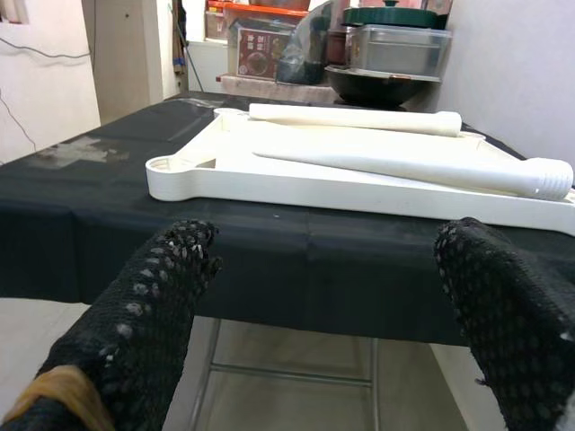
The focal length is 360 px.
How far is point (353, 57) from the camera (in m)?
1.27
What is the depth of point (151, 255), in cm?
7.6
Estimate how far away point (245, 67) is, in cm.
151.1
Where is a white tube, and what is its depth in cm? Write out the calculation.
Pixel: (442, 123)
Edge pixels: (250, 109), (461, 125)
Apparent span = √((461 - 250)² + (125 - 109)²) = 212 px
True span ≈ 37.9 cm
Depth = focal length × true span / apparent span = 360 × 37.9 / 212 = 64.4 cm
